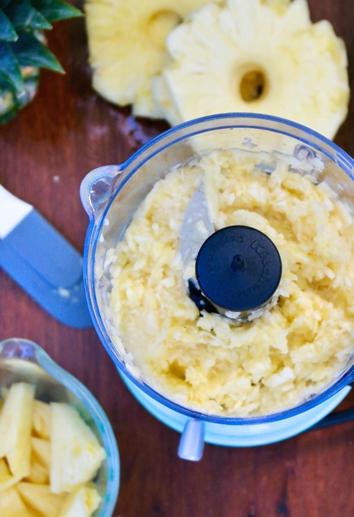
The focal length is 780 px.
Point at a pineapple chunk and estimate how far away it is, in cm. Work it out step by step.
Position in the image: (72, 449)
Opposite edges: (68, 405), (74, 489)
Span in pixels = √((74 - 68)² + (489 - 405)²) = 84 px
Actual span ≈ 4.4 cm
Distance = focal length × actual span / span in pixels = 780 × 4.4 / 84 = 40.9 cm
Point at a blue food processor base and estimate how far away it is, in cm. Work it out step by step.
Position in the image: (240, 430)
Opposite edges: (139, 401), (327, 414)
Span in pixels = √((327 - 139)² + (414 - 401)²) = 188 px
Actual span ≈ 9.8 cm
Distance = focal length × actual span / span in pixels = 780 × 9.8 / 188 = 40.7 cm
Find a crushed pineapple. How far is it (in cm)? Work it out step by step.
Position in the image: (216, 339)
Opposite edges: (214, 412), (258, 157)
Span in pixels = √((258 - 214)² + (412 - 157)²) = 259 px
Actual span ≈ 12.4 cm
Distance = focal length × actual span / span in pixels = 780 × 12.4 / 259 = 37.3 cm
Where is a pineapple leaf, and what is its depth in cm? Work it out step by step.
Position in the image: (34, 53)
Opposite edges: (15, 41), (63, 71)
Span in pixels = √((63 - 15)² + (71 - 41)²) = 57 px
Actual span ≈ 3.1 cm
Distance = focal length × actual span / span in pixels = 780 × 3.1 / 57 = 42.4 cm
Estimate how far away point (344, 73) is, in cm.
42.4
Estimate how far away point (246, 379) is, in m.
0.366
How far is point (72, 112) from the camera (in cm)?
44.8
